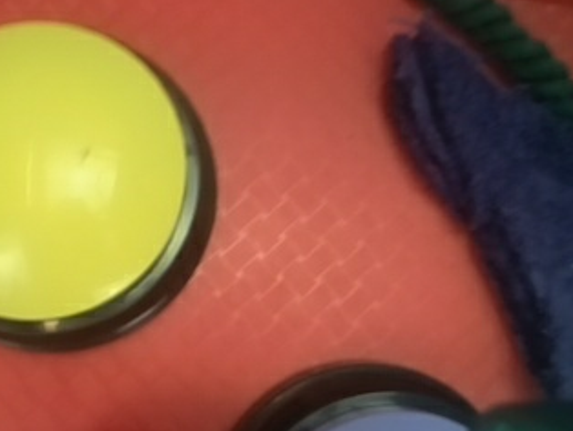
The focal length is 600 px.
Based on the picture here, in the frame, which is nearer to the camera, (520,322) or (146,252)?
(146,252)

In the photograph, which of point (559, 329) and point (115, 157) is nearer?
point (115, 157)

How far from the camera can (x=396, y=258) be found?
0.180 meters

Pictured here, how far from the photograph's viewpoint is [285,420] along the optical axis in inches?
5.79

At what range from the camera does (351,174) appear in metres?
0.182

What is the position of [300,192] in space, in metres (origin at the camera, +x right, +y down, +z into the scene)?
(0.004, -0.007, 0.179)

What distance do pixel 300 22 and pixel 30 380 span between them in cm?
13.0

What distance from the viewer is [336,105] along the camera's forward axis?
0.185 meters

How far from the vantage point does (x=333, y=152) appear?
0.597 feet

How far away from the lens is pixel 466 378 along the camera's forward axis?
178mm

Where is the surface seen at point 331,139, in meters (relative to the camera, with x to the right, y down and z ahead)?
(0.013, -0.022, 0.183)

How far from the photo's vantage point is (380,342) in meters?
0.175

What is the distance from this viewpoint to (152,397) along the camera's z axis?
0.533 feet

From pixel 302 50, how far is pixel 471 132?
5.5 centimetres

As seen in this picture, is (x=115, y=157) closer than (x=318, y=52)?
Yes

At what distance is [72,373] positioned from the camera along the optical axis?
16.0cm

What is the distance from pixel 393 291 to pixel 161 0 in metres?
0.109

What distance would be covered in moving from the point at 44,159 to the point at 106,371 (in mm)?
63

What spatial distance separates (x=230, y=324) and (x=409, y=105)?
0.079 meters

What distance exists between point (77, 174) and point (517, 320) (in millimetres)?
126

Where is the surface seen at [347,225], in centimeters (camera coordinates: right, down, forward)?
(1.8, 0.3, 17.9)
